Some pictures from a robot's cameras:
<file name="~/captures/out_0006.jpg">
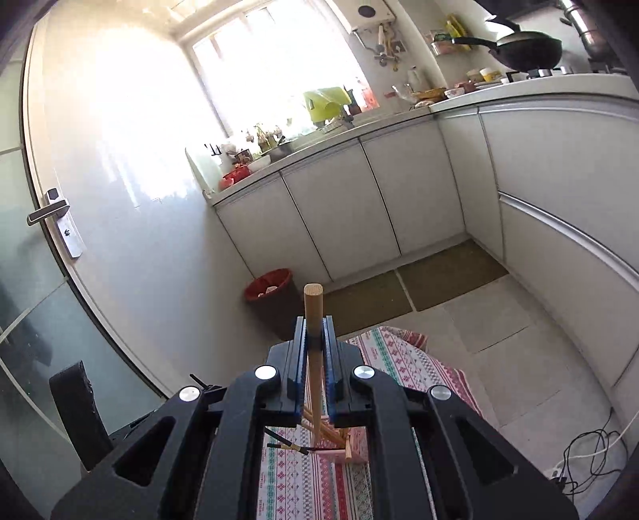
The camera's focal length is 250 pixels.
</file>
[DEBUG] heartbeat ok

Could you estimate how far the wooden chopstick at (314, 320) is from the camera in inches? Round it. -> 4
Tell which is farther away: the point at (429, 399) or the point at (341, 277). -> point at (341, 277)
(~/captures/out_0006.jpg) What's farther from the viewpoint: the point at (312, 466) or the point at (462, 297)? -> point at (462, 297)
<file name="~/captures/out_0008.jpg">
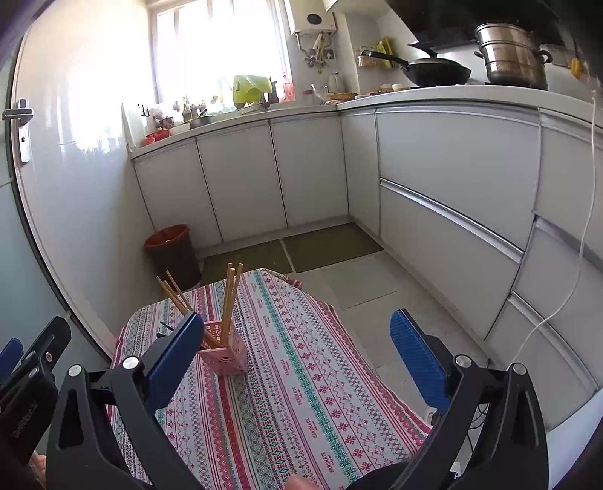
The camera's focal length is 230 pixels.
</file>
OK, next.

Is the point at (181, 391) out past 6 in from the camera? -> Yes.
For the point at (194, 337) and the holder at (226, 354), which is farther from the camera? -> holder at (226, 354)
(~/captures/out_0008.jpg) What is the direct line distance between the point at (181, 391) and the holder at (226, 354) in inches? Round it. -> 6
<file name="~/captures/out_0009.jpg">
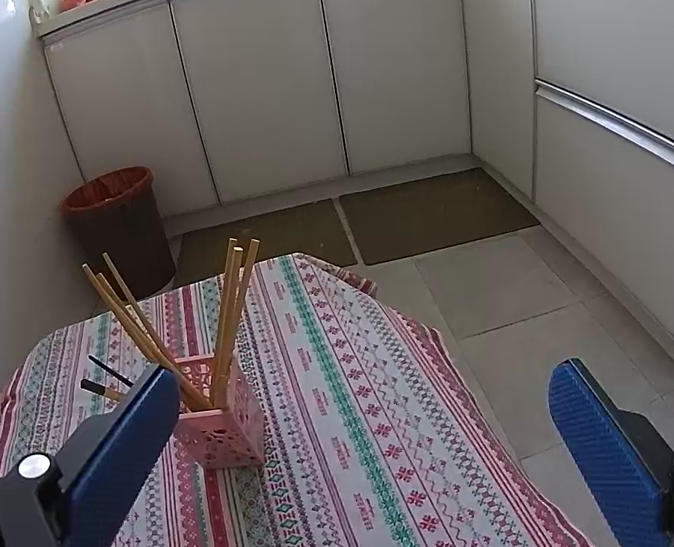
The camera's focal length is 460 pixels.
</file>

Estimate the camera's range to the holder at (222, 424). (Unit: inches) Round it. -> 15
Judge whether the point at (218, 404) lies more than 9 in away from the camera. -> Yes.
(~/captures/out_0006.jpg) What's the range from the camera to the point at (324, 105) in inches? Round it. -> 45
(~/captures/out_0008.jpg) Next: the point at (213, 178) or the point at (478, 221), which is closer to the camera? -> point at (478, 221)
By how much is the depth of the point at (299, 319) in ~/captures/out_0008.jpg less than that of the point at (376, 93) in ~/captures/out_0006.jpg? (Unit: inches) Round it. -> 30
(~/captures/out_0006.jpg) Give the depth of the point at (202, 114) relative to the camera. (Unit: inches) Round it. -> 52
